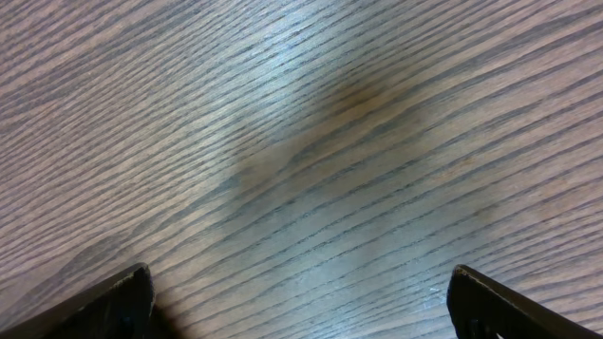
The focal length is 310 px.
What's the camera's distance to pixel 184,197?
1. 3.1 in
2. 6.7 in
2. 6.7 in
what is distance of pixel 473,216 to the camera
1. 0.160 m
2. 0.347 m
1. 0.160 m
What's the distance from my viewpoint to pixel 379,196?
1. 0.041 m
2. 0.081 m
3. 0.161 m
3. 0.161 m
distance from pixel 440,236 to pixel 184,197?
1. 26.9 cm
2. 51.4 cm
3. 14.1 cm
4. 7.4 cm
3. 14.1 cm
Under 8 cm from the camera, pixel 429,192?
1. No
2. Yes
1. No
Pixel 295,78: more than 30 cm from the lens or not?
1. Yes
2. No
2. No
